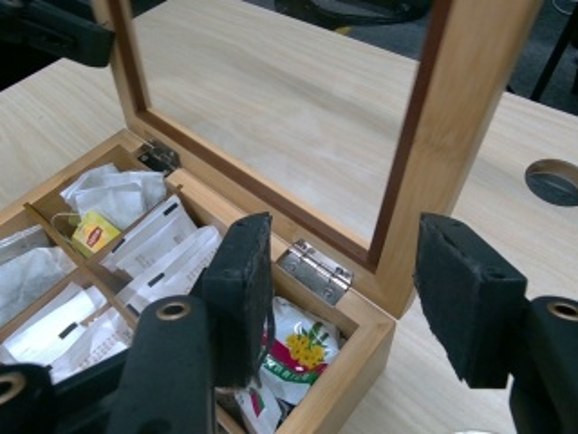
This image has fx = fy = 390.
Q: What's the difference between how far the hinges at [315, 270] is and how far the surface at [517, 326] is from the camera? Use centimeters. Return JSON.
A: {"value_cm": 13.1}
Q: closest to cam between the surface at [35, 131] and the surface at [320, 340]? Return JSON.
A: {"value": "surface at [320, 340]"}
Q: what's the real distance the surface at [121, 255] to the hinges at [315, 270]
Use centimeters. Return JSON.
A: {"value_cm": 11.2}
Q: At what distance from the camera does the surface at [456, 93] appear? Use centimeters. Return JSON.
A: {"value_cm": 11.7}
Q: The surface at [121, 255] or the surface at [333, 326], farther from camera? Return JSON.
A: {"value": "surface at [121, 255]"}
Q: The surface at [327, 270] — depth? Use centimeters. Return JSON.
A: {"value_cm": 19.6}
